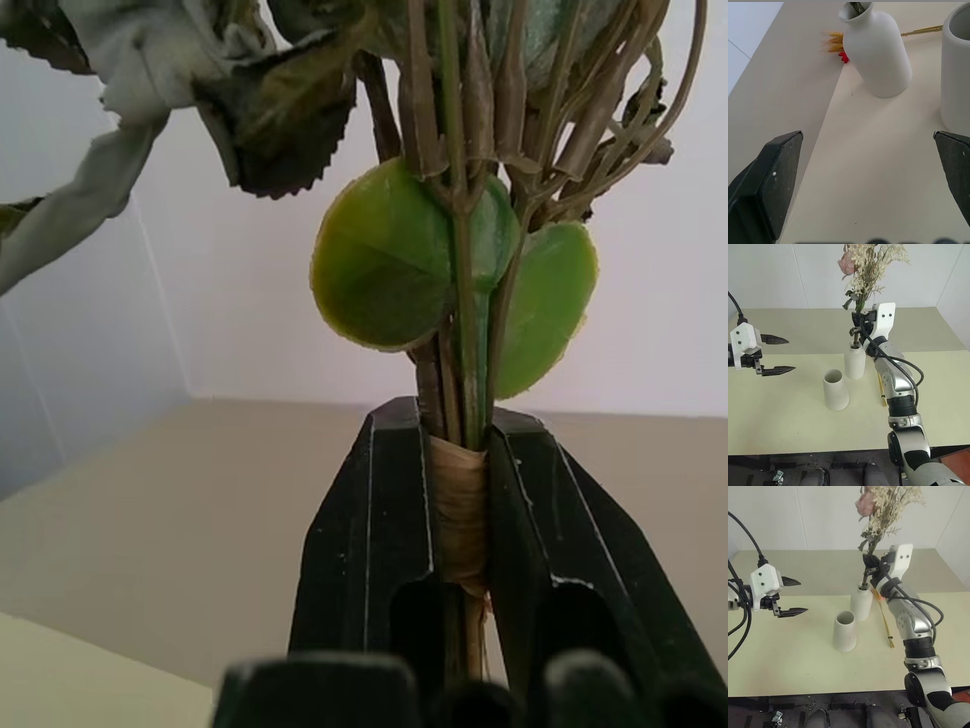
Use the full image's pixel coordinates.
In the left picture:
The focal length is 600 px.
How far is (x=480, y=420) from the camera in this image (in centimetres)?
8.5

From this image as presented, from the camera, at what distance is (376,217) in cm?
7.9

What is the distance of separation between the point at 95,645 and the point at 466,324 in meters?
0.451

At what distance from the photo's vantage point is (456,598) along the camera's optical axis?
0.264 feet

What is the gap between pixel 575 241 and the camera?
91 millimetres

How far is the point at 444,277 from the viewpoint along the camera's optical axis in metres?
0.081

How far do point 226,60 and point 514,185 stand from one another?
43 mm

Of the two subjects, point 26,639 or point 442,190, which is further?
point 26,639

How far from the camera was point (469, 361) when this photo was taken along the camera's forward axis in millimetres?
83

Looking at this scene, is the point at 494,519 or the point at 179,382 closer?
the point at 494,519

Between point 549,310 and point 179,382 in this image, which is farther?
point 179,382

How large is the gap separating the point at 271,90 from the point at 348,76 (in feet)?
0.035

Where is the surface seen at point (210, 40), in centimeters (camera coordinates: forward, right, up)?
(8.2, -2.1, 4.4)

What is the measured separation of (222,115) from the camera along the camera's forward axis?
3.31 inches

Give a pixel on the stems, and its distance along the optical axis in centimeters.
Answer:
(456, 524), 8.2 centimeters

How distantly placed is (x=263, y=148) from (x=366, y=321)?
0.094 feet

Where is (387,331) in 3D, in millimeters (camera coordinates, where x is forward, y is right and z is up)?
(84, 3, 5)

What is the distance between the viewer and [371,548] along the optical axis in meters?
0.062
